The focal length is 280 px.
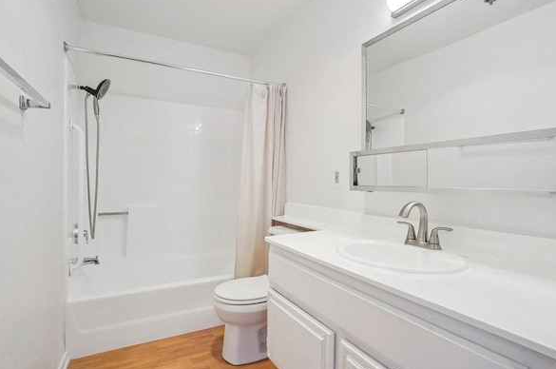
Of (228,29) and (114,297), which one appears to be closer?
(114,297)

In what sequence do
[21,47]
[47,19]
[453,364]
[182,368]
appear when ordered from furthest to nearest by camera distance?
1. [182,368]
2. [47,19]
3. [21,47]
4. [453,364]

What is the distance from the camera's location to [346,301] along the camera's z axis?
1003 millimetres

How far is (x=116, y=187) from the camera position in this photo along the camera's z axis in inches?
102

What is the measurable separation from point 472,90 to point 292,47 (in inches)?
61.5

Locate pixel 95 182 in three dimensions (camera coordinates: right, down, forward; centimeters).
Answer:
(-158, -2, 250)

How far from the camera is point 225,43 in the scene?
9.10ft

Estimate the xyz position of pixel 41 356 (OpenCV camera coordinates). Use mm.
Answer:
(-1083, 786, 1339)

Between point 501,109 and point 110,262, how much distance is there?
9.71ft

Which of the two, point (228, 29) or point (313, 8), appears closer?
point (313, 8)

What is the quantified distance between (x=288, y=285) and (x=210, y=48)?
2.52 m

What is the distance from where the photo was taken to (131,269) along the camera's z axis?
264 centimetres

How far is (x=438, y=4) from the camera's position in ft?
4.05

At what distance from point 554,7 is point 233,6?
6.43 ft

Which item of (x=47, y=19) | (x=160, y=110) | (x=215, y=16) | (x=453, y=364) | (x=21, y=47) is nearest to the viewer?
(x=453, y=364)

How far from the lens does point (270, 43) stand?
2.63 m

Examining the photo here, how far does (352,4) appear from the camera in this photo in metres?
1.72

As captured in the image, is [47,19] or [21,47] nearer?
[21,47]

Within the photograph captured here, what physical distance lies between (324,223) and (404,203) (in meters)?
0.62

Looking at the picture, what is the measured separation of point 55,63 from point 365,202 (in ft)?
6.23

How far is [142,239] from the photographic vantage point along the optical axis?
2.69 m

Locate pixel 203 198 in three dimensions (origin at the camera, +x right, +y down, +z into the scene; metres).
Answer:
(-0.77, 0.14, 2.96)

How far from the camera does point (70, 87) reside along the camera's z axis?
1.96m
